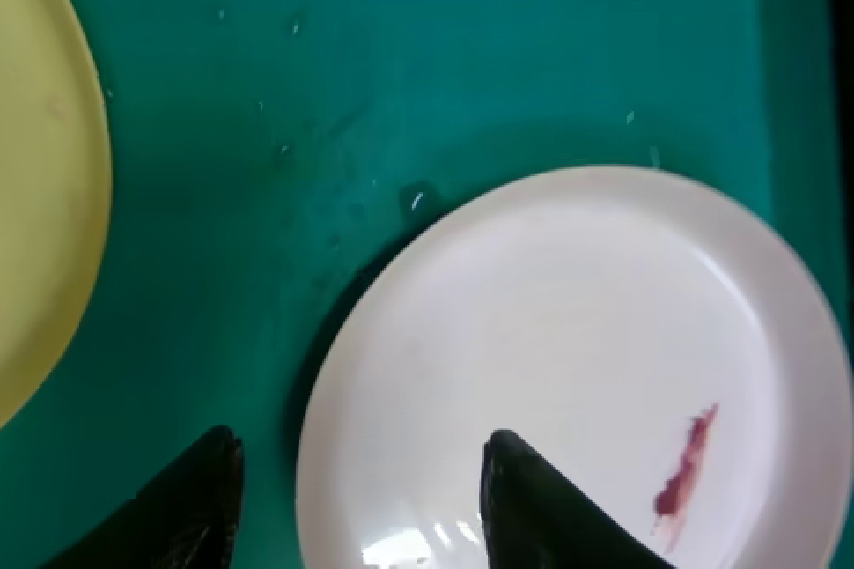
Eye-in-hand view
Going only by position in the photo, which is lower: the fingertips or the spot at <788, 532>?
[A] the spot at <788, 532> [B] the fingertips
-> [A] the spot at <788, 532>
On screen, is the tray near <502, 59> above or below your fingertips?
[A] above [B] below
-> [A] above
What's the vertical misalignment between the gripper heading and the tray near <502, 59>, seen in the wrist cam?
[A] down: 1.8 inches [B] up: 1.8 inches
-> [B] up: 1.8 inches
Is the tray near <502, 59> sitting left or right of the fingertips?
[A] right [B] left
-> [A] right
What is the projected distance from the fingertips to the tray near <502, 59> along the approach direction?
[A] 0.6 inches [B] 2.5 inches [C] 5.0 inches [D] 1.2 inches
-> [C] 5.0 inches
